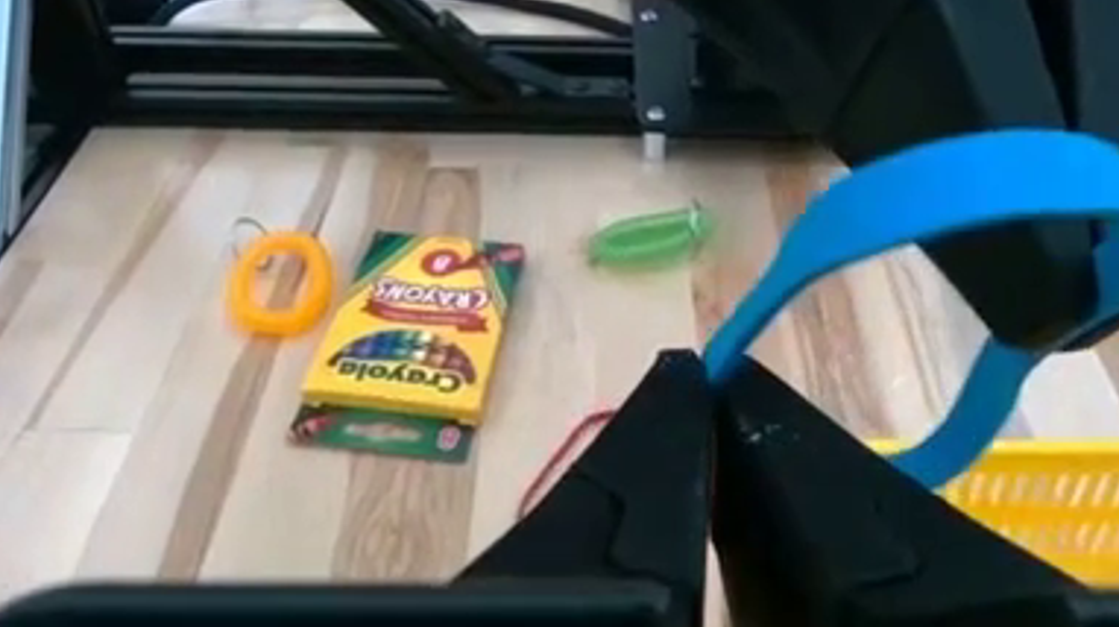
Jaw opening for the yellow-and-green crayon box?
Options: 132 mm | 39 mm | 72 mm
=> 72 mm
